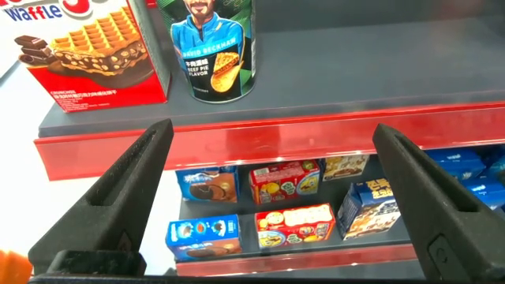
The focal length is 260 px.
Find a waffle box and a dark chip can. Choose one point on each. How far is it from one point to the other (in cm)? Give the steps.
Waffle box: at (83, 52), depth ≈ 18.7 cm
Dark chip can: at (209, 24), depth ≈ 18.1 cm
Offset in the image plane ≈ 9.5 cm
Depth offset = 18.7 - 18.1 = 0.6 cm
Distance = sqrt(offset in the image plane^2 + depth offset^2) = sqrt(9.5^2 + 0.6^2) = 9.5 cm
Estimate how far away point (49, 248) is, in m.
0.065
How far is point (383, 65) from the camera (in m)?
0.258
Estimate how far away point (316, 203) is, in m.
0.596
